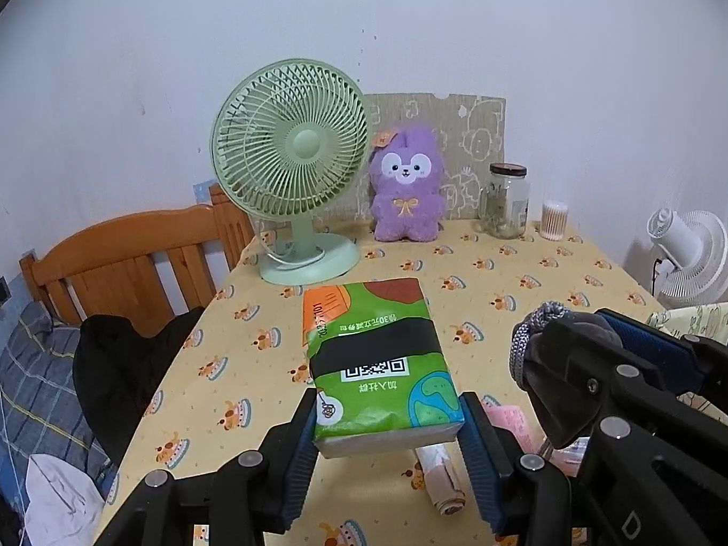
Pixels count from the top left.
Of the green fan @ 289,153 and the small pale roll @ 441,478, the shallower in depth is the small pale roll.
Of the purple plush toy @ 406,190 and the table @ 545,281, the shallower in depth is the table.
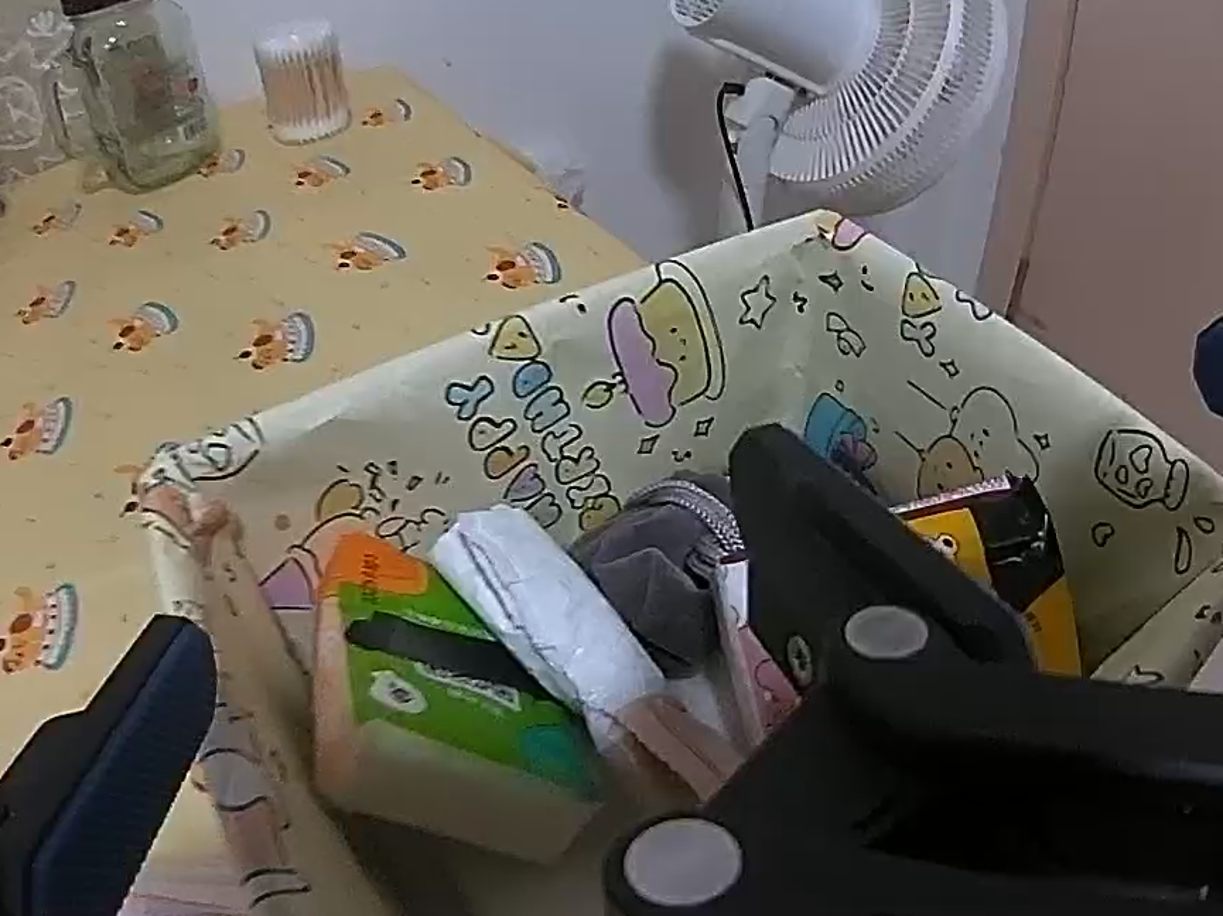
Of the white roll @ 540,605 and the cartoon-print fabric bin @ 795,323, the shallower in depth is the white roll.
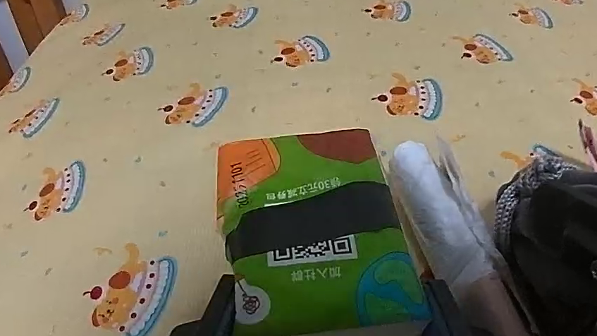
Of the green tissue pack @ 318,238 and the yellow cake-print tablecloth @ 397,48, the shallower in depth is the green tissue pack.
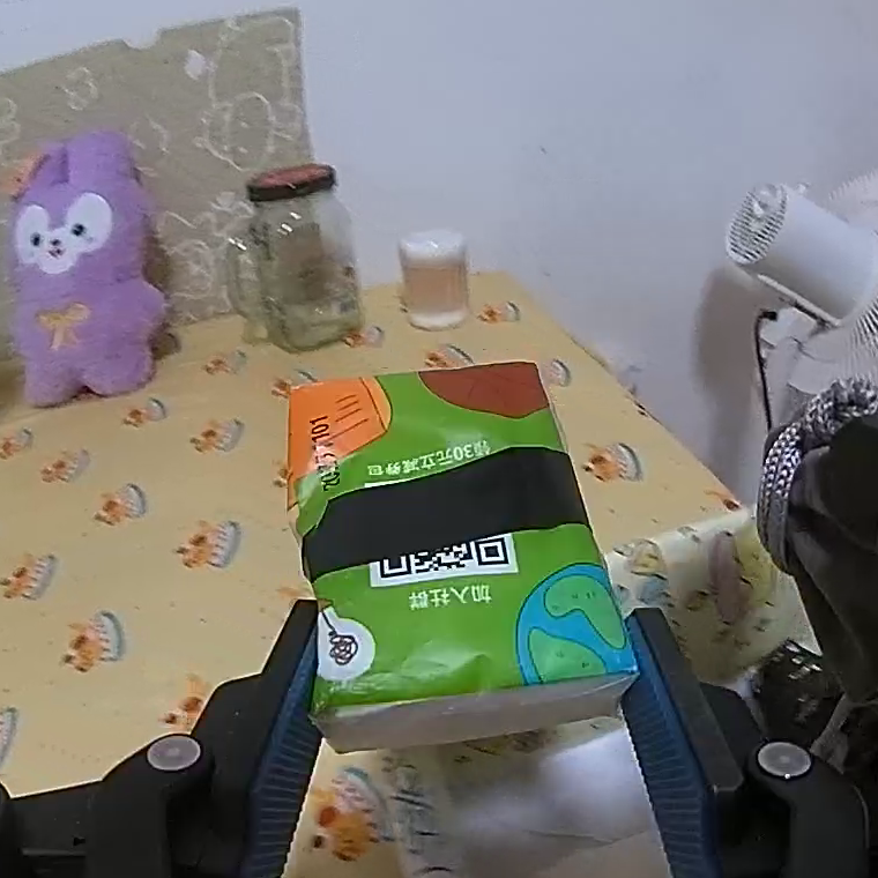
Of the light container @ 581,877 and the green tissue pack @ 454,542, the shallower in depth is the green tissue pack.
